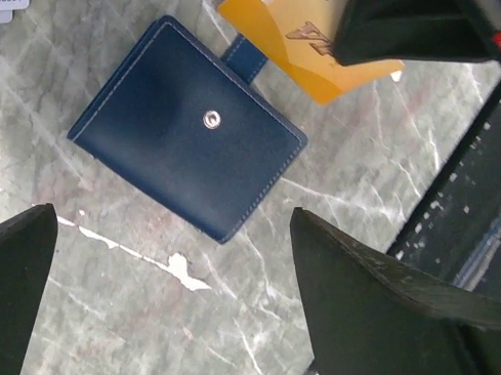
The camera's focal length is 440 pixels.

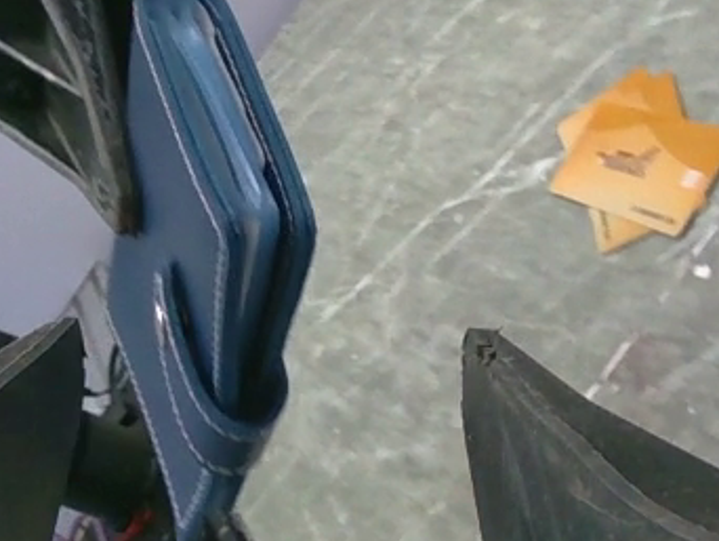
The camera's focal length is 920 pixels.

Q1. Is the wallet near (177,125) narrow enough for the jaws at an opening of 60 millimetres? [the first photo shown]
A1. No.

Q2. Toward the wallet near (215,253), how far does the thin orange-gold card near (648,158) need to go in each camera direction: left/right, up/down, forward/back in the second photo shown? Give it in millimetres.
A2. Left by 179 millimetres, down by 38 millimetres and back by 268 millimetres.

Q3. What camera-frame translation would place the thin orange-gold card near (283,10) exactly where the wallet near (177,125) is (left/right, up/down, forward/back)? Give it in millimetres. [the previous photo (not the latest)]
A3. Left by 51 millimetres, down by 54 millimetres and forward by 12 millimetres.

